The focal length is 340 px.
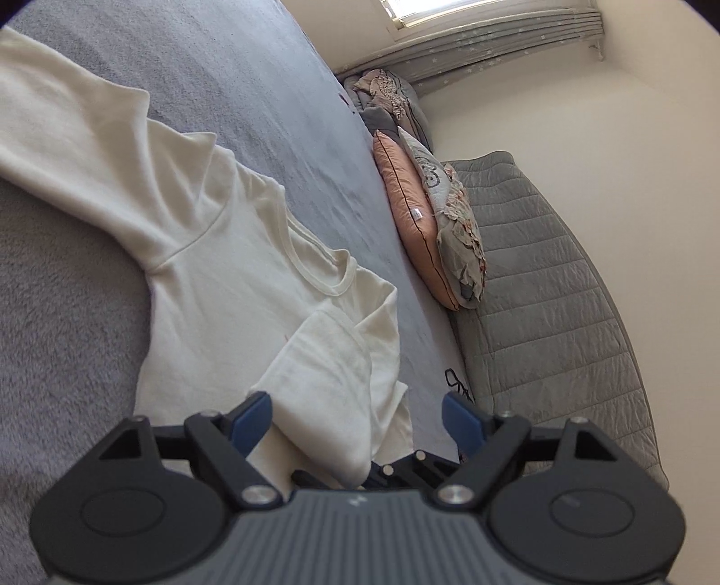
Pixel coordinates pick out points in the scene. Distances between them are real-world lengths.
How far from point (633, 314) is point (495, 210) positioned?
76.3cm

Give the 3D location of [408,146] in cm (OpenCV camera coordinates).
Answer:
(18.4, -63.1, 112.2)

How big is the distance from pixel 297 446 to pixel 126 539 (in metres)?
0.163

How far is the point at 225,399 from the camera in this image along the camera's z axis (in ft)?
0.556

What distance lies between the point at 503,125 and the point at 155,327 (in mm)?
2274

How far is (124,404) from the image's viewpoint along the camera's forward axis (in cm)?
11.8

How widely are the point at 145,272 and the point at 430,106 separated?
2578 millimetres

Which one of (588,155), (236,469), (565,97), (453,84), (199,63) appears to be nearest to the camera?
(236,469)

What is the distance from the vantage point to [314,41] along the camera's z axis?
1.673m

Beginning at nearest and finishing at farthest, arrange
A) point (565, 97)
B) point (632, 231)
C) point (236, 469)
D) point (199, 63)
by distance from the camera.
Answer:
point (236, 469)
point (199, 63)
point (632, 231)
point (565, 97)

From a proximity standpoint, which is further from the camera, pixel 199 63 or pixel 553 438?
pixel 199 63

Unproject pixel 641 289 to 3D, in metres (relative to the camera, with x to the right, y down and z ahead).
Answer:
(1.155, -0.115, 1.012)

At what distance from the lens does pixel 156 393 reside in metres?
0.127

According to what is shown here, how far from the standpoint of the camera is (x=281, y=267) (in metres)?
0.283

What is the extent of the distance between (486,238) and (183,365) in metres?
1.362

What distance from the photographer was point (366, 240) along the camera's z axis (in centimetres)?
57.8

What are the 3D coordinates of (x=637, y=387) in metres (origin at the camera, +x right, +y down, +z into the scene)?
(0.941, 0.237, 0.826)

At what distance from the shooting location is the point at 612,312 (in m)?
0.984

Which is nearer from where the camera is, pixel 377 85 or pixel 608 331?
pixel 608 331

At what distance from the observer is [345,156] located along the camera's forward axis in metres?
0.703

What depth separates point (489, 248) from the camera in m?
1.277

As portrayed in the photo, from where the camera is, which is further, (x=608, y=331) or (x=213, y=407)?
(x=608, y=331)

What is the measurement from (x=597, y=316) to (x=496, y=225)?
0.584 meters
